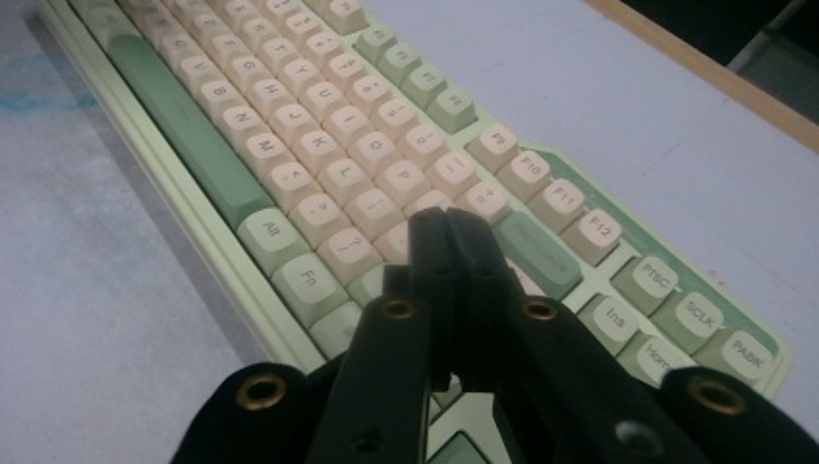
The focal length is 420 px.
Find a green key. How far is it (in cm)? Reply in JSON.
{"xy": [536, 254], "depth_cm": 15.8}
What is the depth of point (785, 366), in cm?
15.7
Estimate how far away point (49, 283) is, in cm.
15.1
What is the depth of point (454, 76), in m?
0.272
